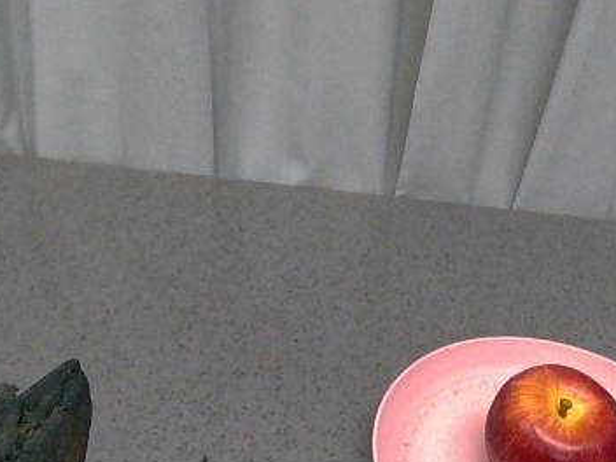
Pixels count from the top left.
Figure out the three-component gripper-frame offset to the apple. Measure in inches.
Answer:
5.0 in to the right; 8.4 in down; 8.0 in forward
